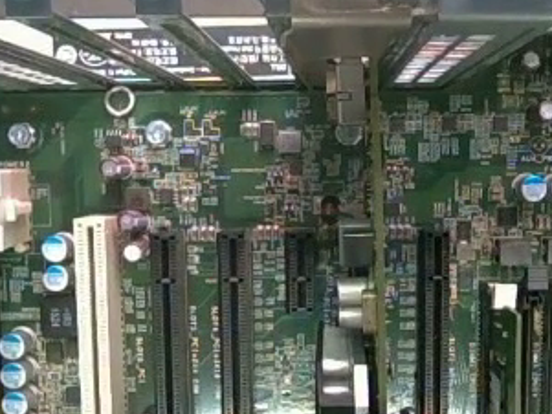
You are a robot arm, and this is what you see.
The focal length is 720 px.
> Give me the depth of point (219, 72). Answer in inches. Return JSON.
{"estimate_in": 7.7}
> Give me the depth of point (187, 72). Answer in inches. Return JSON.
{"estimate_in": 8.0}
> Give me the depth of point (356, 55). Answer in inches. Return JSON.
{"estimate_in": 6.0}
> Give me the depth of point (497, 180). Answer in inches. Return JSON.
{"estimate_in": 8.6}
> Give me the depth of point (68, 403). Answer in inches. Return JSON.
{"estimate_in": 9.2}
